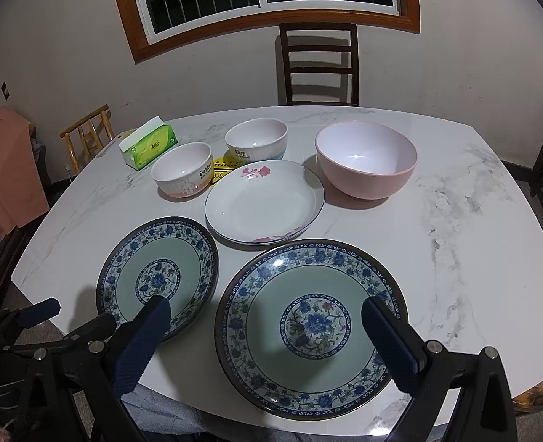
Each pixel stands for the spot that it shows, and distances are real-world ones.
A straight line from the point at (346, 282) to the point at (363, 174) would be 0.126 m long.
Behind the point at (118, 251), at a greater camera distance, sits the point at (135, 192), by 0.133 m.
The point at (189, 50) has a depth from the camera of 0.937 m.
